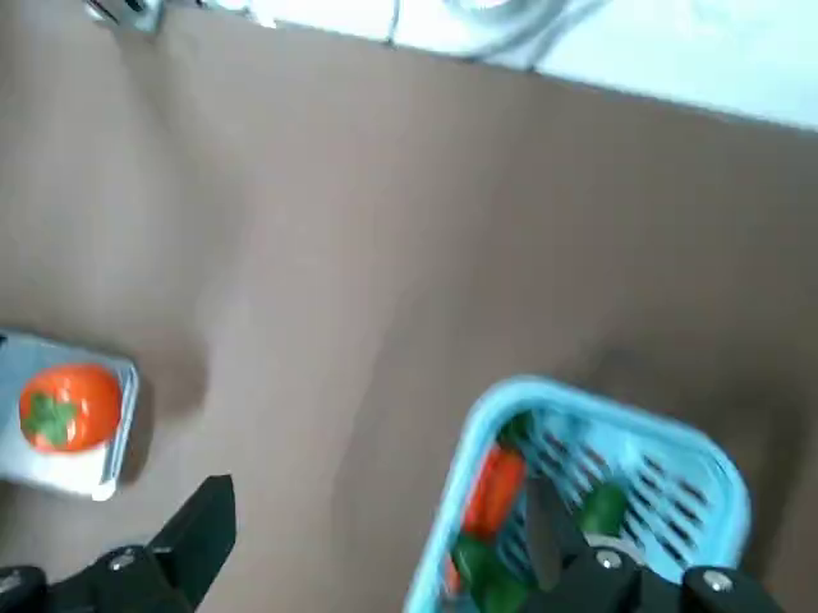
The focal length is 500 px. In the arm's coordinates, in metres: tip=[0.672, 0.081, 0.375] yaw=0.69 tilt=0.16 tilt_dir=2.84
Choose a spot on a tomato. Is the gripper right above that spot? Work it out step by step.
Tomato: pixel (72, 401)
Going straight down, the gripper lands at: (435, 368)
Error right in the picture ≈ -0.324 m
Error up in the picture ≈ -0.022 m
Picture right, in the arm's axes = (cos(yaw), sin(yaw)) = (cos(0.69), sin(0.69)) = (0.771, 0.637)
Picture up, in the arm's axes = (-sin(yaw), cos(yaw)) = (-0.637, 0.771)
Move = error right × picture right + error up × picture up = -0.324 × (0.771, 0.637) + (-0.022) × (-0.637, 0.771) = (-0.236, -0.223) m
Goal = tip + move = (0.672, 0.081) + (-0.236, -0.223) = (0.436, -0.142) m
Distance to move = √((-0.236)² + (-0.223)²) = 0.325 m
Lined up (within 0.02 m)? 0.325 ≥ 0.02, so no
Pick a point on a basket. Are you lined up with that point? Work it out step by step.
Basket: pixel (688, 498)
Going straight down, the gripper lands at: (435, 368)
Error right in the picture ≈ 0.204 m
Error up in the picture ≈ -0.093 m
Picture right, in the arm's axes = (cos(yaw), sin(yaw)) = (cos(0.69), sin(0.69)) = (0.771, 0.637)
Picture up, in the arm's axes = (-sin(yaw), cos(yaw)) = (-0.637, 0.771)
Move = error right × picture right + error up × picture up = 0.204 × (0.771, 0.637) + (-0.093) × (-0.637, 0.771) = (0.217, 0.058) m
Goal = tip + move = (0.672, 0.081) + (0.217, 0.058) = (0.889, 0.139) m
Distance to move = √(0.217² + 0.058²) = 0.225 m
Lined up (within 0.02 m)? 0.225 ≥ 0.02, so no
